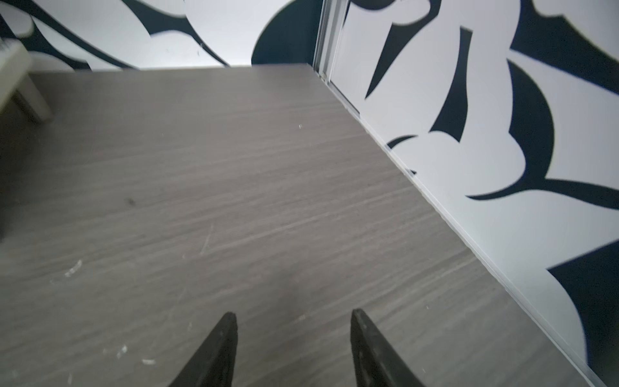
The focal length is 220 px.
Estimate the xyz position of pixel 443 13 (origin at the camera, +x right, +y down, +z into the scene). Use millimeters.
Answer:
(179, -209, 267)

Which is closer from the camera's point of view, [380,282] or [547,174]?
[380,282]

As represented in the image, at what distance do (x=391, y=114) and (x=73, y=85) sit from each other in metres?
0.470

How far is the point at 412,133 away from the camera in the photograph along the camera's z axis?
0.331 metres

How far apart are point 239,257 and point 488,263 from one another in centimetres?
24.6

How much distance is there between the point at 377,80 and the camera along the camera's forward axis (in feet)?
1.208

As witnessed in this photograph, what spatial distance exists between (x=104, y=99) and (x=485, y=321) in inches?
18.81

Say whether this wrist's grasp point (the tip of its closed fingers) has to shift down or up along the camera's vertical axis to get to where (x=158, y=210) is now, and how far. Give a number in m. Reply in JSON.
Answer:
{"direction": "up", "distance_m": 0.038}

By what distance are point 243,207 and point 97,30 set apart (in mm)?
363

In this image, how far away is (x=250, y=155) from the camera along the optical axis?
0.848ft

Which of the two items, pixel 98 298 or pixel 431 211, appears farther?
pixel 431 211

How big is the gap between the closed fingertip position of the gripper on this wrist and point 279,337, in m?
0.065

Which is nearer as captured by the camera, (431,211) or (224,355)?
(224,355)

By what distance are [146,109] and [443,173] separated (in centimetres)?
40.8

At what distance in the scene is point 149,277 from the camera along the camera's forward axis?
0.527 ft

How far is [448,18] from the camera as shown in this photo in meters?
0.263

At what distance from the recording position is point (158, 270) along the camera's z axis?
164 mm

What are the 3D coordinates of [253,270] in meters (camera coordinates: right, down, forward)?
(-0.035, 0.056, 0.173)

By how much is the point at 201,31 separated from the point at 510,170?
1.578 feet

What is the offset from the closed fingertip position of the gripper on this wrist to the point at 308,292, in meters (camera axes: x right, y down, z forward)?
(0.007, 0.019, 0.072)

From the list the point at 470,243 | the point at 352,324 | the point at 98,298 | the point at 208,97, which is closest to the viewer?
the point at 352,324

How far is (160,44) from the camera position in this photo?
362 mm

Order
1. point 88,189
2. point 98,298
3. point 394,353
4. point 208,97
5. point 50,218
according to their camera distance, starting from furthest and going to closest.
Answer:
1. point 208,97
2. point 88,189
3. point 50,218
4. point 98,298
5. point 394,353

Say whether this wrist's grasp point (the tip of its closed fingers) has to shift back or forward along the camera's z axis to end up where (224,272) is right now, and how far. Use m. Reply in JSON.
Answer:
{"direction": "forward", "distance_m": 0.074}

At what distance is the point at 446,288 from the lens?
0.625 ft

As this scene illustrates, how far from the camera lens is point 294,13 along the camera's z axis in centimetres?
40.6

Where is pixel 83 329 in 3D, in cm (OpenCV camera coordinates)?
(-13.7, 7.9, 13.7)
